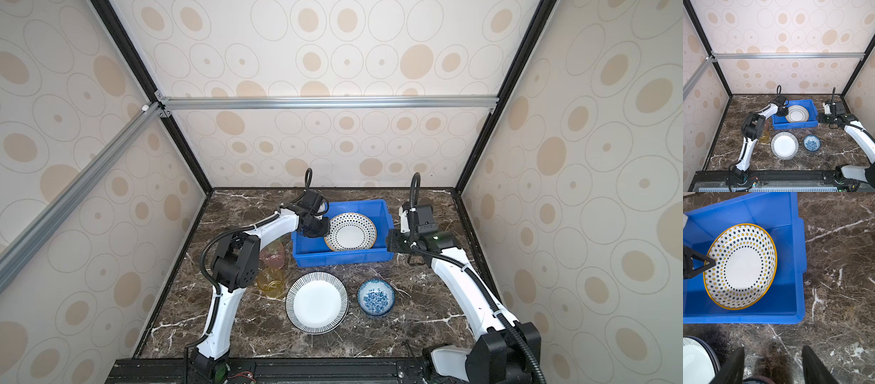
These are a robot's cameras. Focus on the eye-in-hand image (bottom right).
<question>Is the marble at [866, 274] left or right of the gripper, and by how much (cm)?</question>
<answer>About 20.0 centimetres to the right, I think.</answer>
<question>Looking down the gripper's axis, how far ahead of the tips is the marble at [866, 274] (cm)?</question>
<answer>Approx. 16.4 centimetres.</answer>
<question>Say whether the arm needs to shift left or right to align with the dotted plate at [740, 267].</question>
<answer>Hmm, left.</answer>
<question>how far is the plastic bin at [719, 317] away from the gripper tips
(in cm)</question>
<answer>The fingertips are 14.6 centimetres from the plastic bin at [719, 317].</answer>
